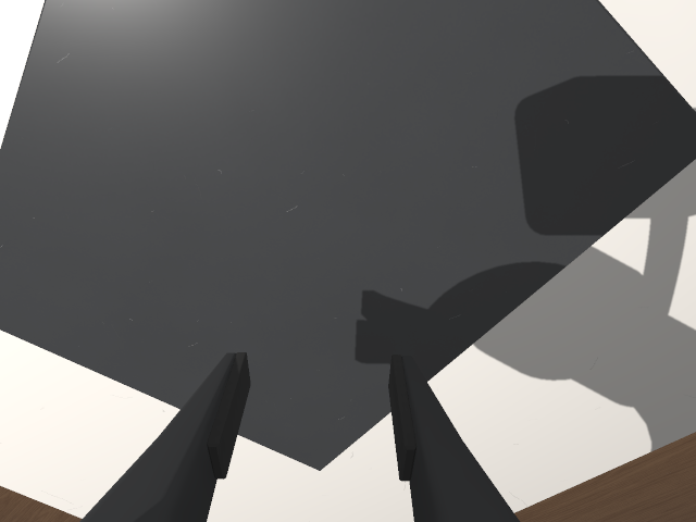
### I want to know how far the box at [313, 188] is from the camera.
It's about 5.5 inches away.

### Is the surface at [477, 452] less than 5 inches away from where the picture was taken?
No.

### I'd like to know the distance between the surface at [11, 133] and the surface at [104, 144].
Just about 1.2 inches.

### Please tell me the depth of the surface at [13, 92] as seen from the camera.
7.3 inches from the camera.

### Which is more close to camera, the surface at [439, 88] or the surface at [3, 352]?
The surface at [439, 88].

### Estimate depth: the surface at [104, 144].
It's 5.2 inches away.

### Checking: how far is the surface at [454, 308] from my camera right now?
I'd estimate 6.5 inches.

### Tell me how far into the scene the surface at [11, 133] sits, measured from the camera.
Approximately 5.1 inches.

